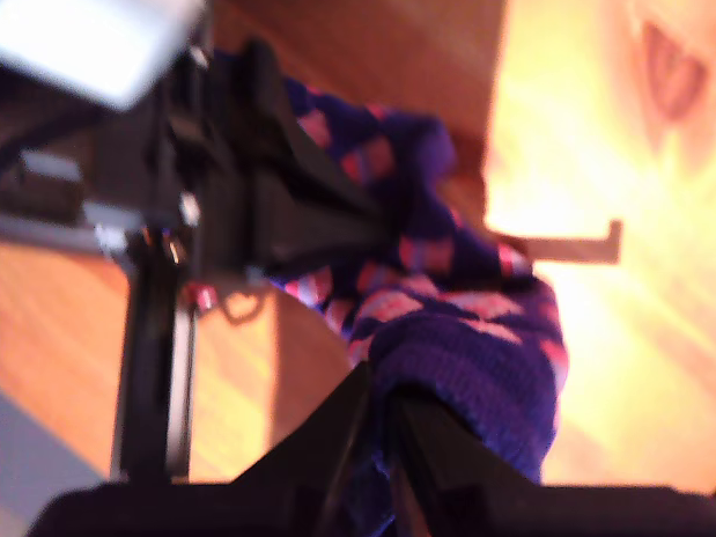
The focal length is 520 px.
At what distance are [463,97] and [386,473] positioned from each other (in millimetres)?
154

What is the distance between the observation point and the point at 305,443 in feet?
0.29

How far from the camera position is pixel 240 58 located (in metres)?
0.16

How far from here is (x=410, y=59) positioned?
0.697 ft

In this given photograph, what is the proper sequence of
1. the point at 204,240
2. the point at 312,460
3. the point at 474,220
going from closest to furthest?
the point at 312,460
the point at 204,240
the point at 474,220

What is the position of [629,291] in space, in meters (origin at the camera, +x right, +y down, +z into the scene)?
(0.112, 0.009, 0.216)

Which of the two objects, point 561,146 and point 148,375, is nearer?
point 148,375

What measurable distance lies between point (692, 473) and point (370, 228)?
17.8 cm

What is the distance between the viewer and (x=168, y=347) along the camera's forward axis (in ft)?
0.46

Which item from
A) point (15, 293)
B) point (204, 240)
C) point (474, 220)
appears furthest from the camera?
point (15, 293)

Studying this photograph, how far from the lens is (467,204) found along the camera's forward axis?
0.22m

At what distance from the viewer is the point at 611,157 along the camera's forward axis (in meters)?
0.21

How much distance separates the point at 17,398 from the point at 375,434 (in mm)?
246

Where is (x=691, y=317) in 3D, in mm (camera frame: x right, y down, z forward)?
(136, 20, 214)

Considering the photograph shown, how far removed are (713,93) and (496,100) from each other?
80mm

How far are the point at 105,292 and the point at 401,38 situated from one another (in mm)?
179

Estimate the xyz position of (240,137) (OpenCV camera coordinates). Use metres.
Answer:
(-0.035, -0.039, 0.156)

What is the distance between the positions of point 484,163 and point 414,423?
145 millimetres

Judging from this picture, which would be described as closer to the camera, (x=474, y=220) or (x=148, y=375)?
(x=148, y=375)

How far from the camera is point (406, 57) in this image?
0.21 metres

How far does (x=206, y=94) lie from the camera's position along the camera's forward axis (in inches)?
6.23

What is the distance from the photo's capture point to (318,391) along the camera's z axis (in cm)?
24.9

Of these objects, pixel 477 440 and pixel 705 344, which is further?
pixel 705 344
